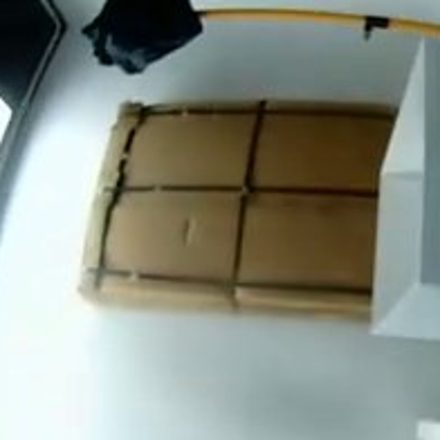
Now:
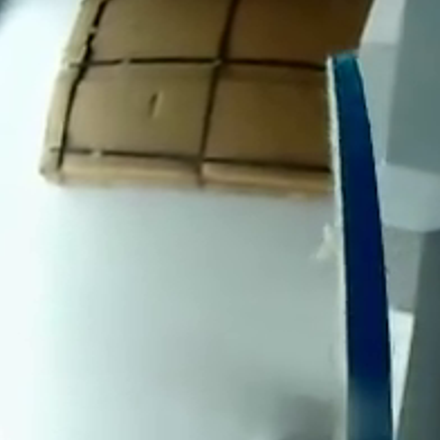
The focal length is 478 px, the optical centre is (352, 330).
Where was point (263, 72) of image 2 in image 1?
[288, 200]
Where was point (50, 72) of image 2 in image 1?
[86, 196]
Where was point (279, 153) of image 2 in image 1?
[308, 277]
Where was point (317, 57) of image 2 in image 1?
[337, 183]
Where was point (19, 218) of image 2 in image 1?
[58, 335]
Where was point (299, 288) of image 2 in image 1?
[333, 405]
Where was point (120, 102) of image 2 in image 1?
[154, 228]
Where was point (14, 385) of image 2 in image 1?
out of view
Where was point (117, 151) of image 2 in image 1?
[154, 275]
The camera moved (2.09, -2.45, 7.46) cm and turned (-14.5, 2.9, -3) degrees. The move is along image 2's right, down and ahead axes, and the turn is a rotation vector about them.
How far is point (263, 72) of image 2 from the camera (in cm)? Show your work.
Match in image 1: (288, 200)
Lens distortion: too large to triangulate
Depth by eye: about 132.6 cm
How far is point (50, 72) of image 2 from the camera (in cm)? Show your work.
Match in image 1: (86, 196)
Lens distortion: too large to triangulate
Depth by eye: about 132.6 cm
